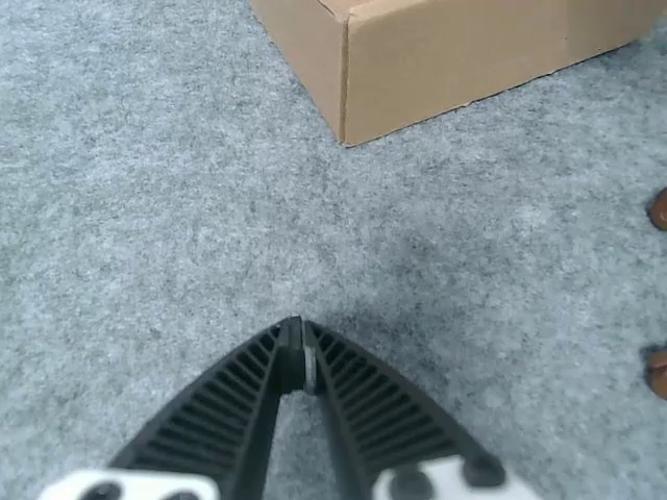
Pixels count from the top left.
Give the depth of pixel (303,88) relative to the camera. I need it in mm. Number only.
237

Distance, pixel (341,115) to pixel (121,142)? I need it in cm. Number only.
10.3

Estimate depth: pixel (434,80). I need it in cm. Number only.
20.4

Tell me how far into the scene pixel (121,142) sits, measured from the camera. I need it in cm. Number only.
21.8

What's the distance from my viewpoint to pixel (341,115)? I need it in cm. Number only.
20.2

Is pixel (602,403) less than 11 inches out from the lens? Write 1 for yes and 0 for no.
1

